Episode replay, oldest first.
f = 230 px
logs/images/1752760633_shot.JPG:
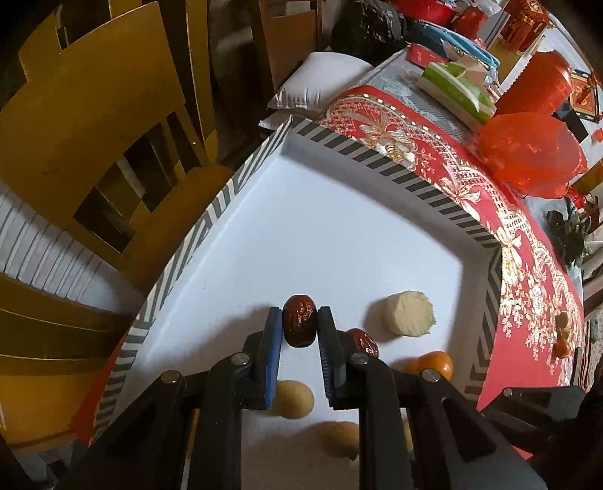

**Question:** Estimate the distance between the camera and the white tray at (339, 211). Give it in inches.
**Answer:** 7 inches

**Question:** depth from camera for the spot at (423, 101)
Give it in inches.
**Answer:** 12 inches

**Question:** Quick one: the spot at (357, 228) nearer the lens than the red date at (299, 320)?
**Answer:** No

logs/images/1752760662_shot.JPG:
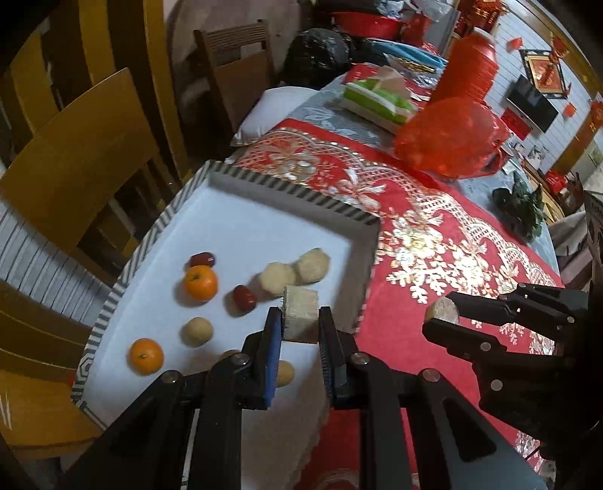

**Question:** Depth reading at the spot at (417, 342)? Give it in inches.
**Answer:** 9 inches

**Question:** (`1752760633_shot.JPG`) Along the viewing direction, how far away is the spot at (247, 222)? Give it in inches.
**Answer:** 6 inches

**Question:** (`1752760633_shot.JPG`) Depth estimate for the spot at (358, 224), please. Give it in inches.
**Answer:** 7 inches

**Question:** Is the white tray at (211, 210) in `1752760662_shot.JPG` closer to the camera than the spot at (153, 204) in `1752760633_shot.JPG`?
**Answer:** Yes

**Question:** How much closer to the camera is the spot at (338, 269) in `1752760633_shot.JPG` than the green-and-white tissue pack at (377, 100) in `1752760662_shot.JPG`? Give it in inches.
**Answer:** 9 inches

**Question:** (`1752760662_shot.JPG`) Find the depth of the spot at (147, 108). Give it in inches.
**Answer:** 18 inches

